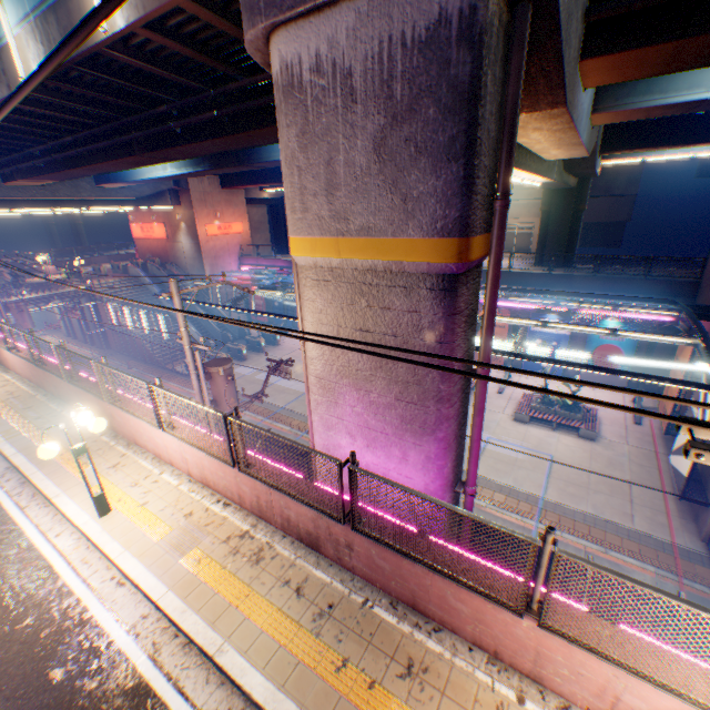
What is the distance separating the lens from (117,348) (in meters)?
33.6

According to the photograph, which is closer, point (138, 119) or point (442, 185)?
point (442, 185)

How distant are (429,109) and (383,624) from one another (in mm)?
6906

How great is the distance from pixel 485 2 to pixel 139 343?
33.6 metres

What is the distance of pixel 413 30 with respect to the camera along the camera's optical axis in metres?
4.14

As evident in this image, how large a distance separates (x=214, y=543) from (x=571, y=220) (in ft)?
111

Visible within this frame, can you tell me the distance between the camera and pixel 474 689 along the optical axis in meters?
4.36

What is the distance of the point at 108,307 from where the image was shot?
31.7m

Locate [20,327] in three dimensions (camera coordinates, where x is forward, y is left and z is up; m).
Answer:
(21.19, 19.96, 1.62)

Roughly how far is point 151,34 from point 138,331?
27.2 metres

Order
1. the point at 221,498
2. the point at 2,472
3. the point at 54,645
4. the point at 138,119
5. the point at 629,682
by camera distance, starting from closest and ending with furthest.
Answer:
1. the point at 629,682
2. the point at 54,645
3. the point at 221,498
4. the point at 2,472
5. the point at 138,119

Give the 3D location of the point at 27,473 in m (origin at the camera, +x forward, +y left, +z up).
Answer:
(8.43, 7.78, -2.81)

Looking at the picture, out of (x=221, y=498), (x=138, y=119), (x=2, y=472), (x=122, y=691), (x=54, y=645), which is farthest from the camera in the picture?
(x=138, y=119)

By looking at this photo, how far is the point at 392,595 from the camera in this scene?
5.39 meters

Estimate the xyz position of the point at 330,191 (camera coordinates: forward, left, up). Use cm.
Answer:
(545, 38, 251)

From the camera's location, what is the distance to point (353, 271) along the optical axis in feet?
18.9

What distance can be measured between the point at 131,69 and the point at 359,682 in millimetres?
15261

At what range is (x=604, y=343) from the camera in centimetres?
2256

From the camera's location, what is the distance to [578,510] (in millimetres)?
14297

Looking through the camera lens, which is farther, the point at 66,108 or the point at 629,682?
the point at 66,108

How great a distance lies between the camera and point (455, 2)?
3.86 meters

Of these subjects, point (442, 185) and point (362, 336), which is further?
point (362, 336)

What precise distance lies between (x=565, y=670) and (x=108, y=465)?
9.57 metres
